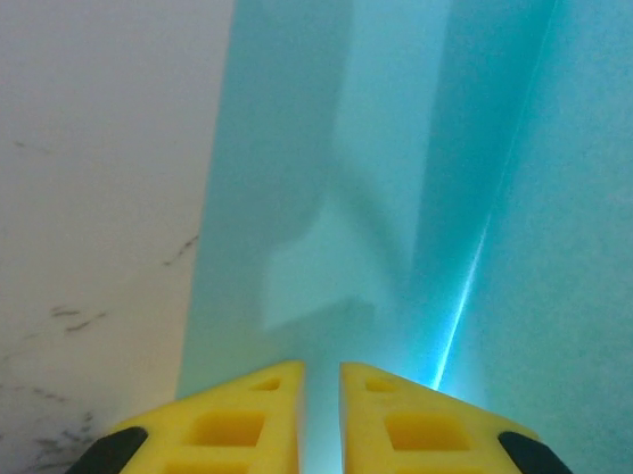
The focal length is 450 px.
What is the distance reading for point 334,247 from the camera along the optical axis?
8.5 cm

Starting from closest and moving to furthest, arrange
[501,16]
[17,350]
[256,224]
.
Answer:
[17,350] → [256,224] → [501,16]

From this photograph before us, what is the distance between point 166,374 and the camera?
6.6 cm

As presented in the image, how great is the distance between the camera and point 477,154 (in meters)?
0.11

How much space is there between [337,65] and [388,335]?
0.217ft

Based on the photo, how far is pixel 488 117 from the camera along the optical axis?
105 millimetres

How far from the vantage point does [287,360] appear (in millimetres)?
87

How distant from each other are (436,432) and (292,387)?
25 millimetres

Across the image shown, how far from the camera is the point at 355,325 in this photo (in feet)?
0.33

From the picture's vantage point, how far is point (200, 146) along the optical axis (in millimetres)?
56

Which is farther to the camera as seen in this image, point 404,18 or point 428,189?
point 428,189

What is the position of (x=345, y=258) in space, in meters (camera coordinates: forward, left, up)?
(0.088, -0.006, -0.004)

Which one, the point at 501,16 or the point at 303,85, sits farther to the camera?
the point at 501,16

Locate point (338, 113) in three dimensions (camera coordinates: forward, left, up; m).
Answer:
(0.074, -0.004, 0.020)

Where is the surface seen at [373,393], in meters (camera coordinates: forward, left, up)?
(0.074, -0.010, -0.026)

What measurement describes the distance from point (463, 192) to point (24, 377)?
95mm

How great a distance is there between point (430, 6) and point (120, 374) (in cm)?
8.0

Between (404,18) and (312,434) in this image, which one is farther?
(312,434)

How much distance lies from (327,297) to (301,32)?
0.05 meters

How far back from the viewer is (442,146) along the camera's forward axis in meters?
0.10

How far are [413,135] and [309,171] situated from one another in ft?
0.10

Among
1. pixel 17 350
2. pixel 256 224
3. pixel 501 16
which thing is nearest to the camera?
pixel 17 350

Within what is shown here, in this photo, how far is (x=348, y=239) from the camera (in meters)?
0.09
